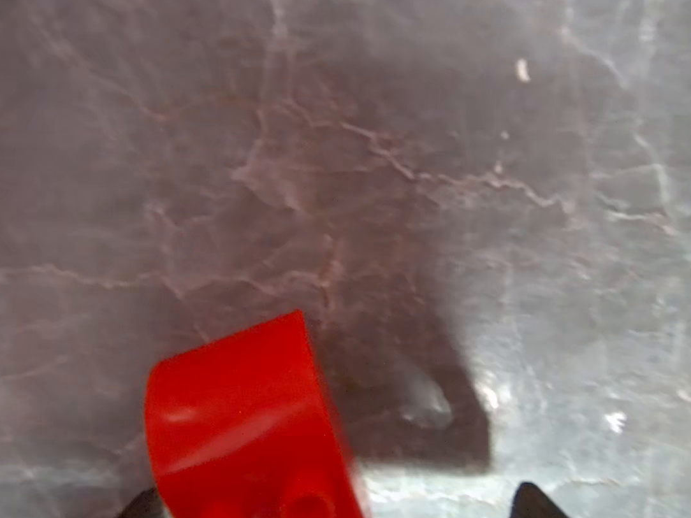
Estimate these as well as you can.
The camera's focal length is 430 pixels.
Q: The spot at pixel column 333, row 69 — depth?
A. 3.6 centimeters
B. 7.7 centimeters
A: B
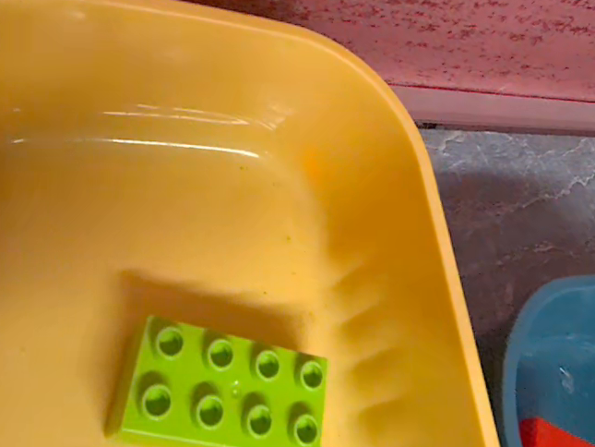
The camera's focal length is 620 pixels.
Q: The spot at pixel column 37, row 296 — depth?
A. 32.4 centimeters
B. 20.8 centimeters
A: B
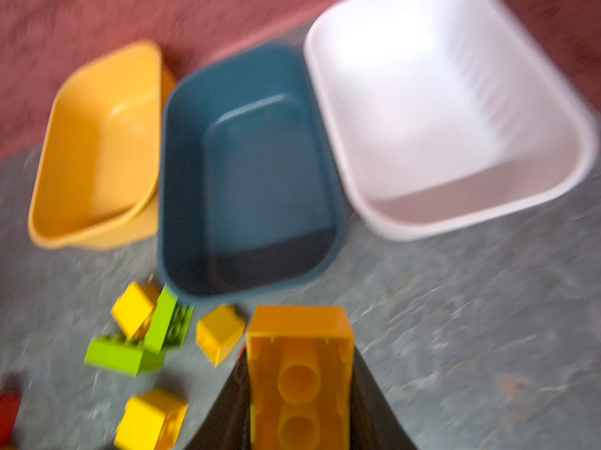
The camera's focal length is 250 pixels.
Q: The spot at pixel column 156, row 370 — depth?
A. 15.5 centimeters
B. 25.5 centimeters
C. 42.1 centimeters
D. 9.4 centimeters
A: B
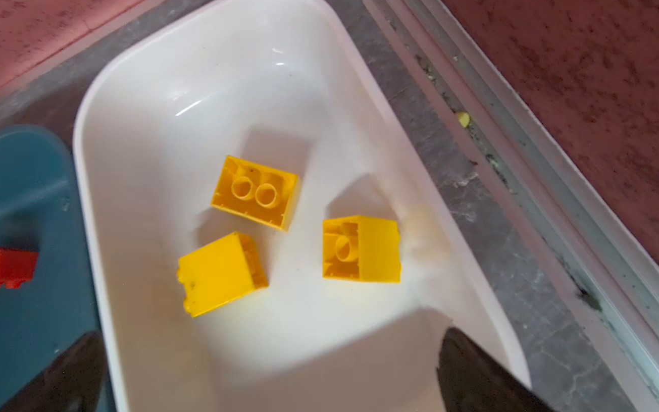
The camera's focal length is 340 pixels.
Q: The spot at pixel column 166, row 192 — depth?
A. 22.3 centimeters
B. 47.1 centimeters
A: A
